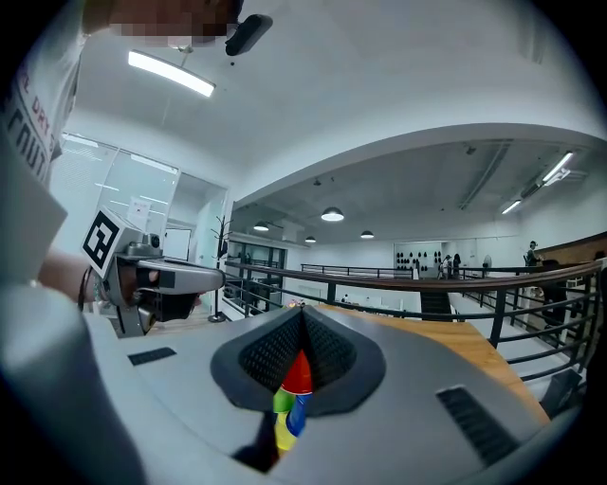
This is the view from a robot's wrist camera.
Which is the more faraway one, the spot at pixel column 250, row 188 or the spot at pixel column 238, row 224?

The spot at pixel column 238, row 224

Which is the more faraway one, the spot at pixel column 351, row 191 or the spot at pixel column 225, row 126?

The spot at pixel column 351, row 191

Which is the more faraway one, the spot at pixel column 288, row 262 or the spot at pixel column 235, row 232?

The spot at pixel column 288, row 262

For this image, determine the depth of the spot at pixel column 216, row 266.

Approx. 2.10 m

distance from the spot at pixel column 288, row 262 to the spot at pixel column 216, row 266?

Approx. 5.10 m

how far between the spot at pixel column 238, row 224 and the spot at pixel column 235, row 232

Approx. 0.39 m

